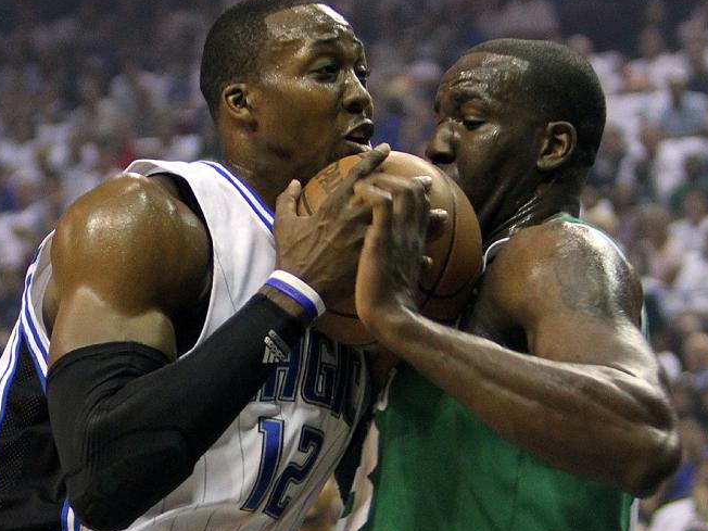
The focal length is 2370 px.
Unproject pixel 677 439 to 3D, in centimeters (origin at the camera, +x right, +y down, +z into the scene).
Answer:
(57, 31, 418)

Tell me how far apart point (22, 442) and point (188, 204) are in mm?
622

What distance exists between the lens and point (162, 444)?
4289mm

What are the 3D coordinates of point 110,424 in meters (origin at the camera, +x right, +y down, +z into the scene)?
(-0.44, 0.29, 4.29)

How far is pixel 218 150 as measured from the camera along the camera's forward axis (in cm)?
2143

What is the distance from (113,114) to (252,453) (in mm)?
19109

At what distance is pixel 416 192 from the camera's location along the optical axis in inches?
178

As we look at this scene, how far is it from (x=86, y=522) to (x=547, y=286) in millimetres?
989

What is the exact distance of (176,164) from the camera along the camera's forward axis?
513 cm

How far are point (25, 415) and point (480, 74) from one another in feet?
4.51

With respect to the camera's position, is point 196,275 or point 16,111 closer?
point 196,275

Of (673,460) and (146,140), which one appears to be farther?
(146,140)

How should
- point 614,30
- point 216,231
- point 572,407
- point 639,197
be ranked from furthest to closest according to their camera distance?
point 614,30 > point 639,197 > point 216,231 > point 572,407

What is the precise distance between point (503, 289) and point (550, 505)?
0.48 meters

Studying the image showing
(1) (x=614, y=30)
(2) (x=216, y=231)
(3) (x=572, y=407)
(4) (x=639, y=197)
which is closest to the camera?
(3) (x=572, y=407)

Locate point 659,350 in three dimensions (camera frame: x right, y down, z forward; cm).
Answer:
(190, 53, 1480)

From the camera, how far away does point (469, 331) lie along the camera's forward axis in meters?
4.97

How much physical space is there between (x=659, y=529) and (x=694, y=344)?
1.85 metres

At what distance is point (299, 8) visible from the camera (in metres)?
5.56

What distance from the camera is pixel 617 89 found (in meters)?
20.5

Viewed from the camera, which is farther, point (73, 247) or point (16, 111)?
point (16, 111)

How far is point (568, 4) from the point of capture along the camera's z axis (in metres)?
23.0

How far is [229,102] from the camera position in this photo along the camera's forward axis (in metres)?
5.61
